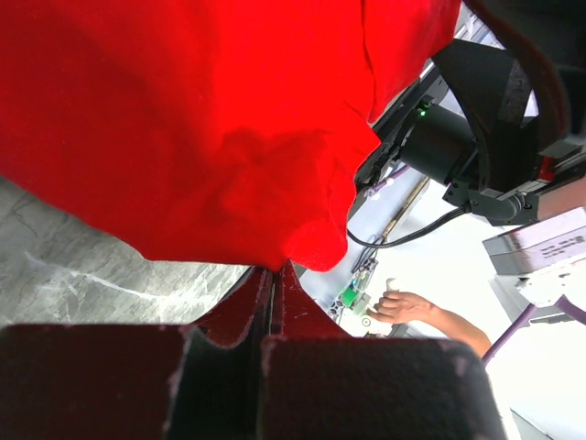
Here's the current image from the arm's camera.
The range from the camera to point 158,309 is 0.186 m.
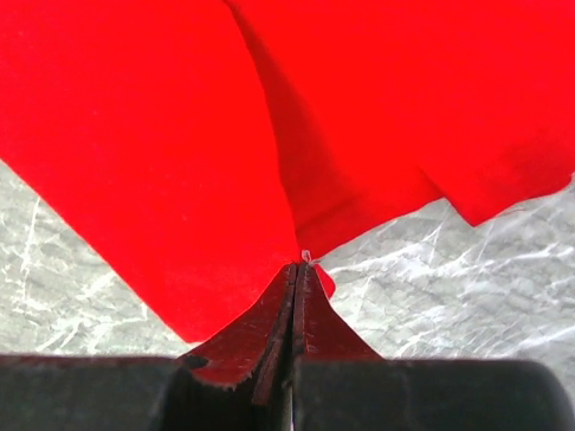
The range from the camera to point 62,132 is 0.214 m.
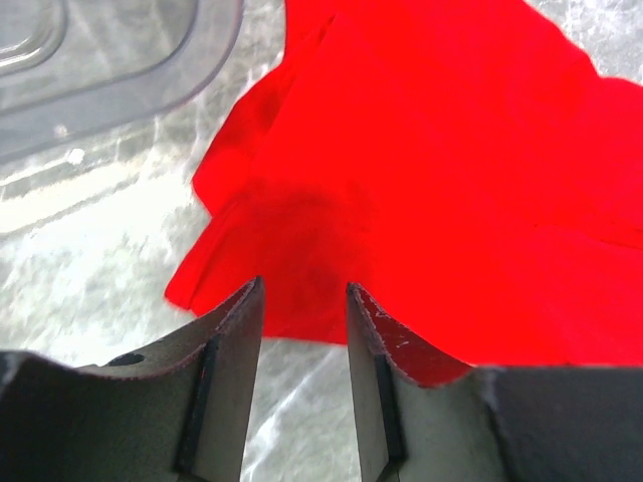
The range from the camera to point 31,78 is 0.183 m.
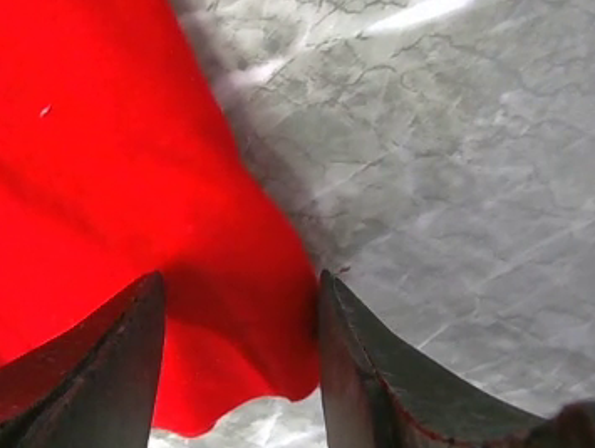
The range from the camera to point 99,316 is 0.115 m.
